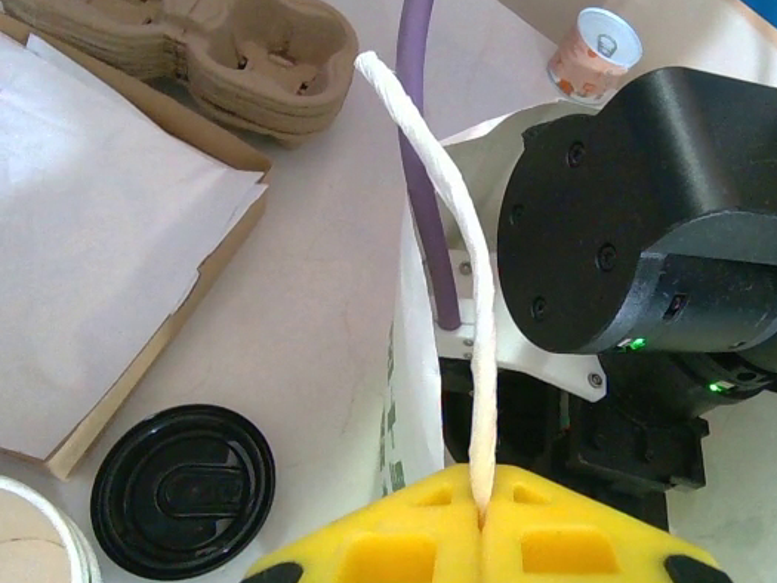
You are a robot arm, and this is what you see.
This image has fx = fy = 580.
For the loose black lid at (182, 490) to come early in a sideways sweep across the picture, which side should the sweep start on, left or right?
left
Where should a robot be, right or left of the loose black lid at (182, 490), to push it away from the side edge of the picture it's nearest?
left
